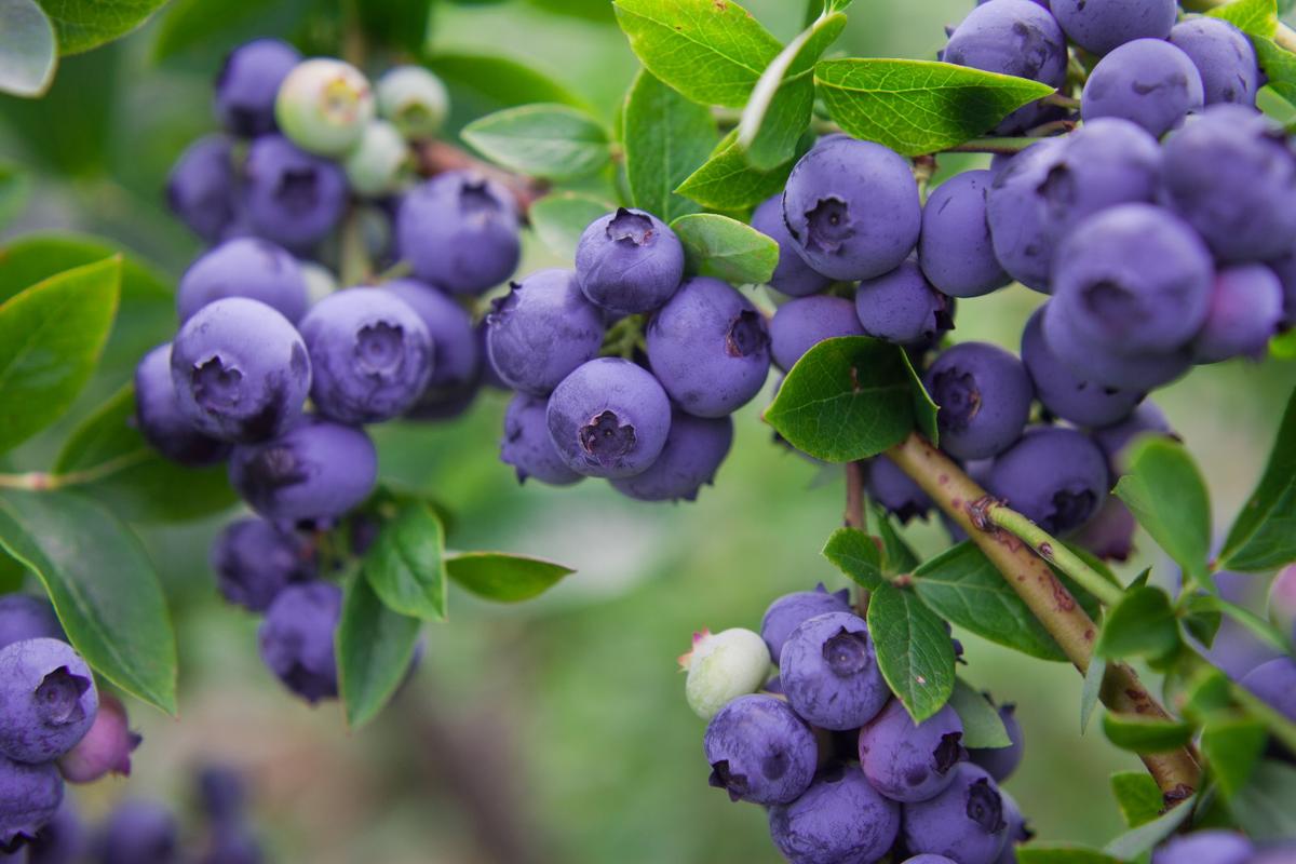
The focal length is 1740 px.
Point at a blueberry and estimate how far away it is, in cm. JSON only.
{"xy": [1132, 281], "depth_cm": 15.2}
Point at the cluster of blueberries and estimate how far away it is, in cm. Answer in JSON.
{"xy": [316, 324], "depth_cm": 20.7}
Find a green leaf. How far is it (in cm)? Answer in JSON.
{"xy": [919, 102], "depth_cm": 17.8}
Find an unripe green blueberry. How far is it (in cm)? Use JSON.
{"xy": [324, 106], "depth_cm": 22.8}
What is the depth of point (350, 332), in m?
0.204
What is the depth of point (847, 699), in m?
0.178
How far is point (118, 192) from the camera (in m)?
0.309
